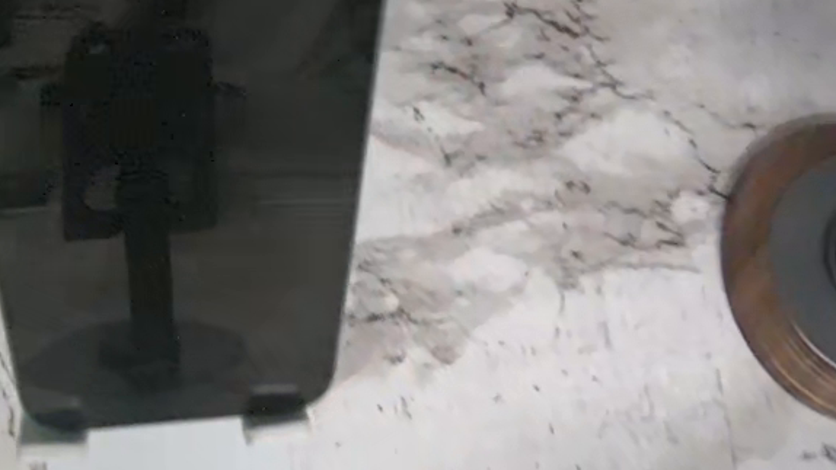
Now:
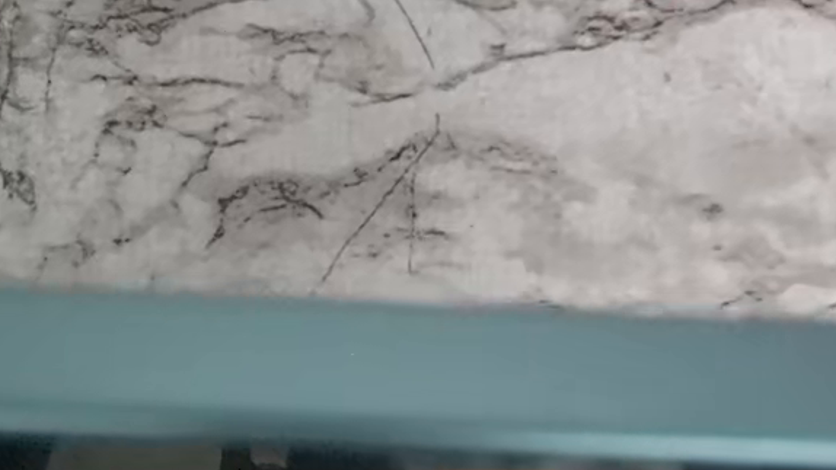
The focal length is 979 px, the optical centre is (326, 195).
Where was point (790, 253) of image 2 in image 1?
out of view
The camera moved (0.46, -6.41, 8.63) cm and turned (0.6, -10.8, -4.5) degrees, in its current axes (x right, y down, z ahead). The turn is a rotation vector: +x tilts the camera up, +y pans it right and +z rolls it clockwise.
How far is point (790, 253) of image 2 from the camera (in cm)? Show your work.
Same point in image 1: out of view, so can't triangulate
Depth ~ 21.8 cm
